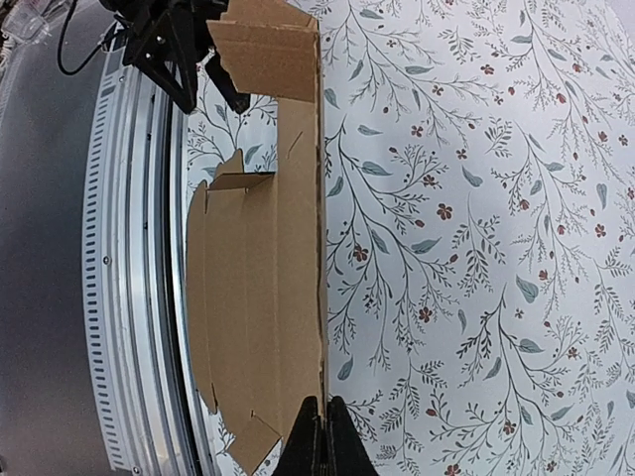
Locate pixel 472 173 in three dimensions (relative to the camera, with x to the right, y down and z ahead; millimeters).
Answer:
(163, -67, 330)

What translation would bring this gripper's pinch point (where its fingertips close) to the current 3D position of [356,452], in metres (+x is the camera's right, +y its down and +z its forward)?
(0.007, -0.005, -0.030)

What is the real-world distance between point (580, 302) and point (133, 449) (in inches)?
22.07

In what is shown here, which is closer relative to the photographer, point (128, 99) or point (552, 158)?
point (552, 158)

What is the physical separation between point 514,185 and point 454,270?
0.116 meters

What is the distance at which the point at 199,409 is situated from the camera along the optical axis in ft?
1.076

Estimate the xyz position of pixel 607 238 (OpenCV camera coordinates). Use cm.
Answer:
(33.6, 0.2, 29.5)

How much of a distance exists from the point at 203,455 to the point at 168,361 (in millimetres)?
120

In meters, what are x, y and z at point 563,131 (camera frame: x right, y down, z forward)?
(0.294, -0.127, 0.322)

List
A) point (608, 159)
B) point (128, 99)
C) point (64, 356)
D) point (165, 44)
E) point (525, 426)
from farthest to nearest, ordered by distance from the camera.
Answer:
1. point (128, 99)
2. point (64, 356)
3. point (608, 159)
4. point (525, 426)
5. point (165, 44)

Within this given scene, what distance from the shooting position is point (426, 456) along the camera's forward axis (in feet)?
0.945

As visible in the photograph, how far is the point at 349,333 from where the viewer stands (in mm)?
322

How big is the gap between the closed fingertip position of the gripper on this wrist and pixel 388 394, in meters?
0.246

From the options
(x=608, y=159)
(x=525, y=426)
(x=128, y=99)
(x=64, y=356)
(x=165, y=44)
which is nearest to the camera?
(x=165, y=44)

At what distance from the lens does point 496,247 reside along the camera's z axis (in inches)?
12.38

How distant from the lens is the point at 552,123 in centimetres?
32.6

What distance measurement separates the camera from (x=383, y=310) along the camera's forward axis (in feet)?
1.052

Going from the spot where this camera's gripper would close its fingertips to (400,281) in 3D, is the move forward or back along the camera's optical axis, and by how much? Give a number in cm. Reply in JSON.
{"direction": "forward", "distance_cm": 23.0}

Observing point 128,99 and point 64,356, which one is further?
point 128,99

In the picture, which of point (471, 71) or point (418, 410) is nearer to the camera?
point (418, 410)

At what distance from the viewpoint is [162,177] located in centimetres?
38.2

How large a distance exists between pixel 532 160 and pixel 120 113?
539 mm

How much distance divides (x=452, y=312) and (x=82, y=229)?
467 millimetres

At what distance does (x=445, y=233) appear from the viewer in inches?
12.77

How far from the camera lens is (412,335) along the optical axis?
313 mm

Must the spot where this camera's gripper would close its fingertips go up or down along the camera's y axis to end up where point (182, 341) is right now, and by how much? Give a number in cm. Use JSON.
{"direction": "down", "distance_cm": 6.6}

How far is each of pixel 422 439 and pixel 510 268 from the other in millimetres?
198
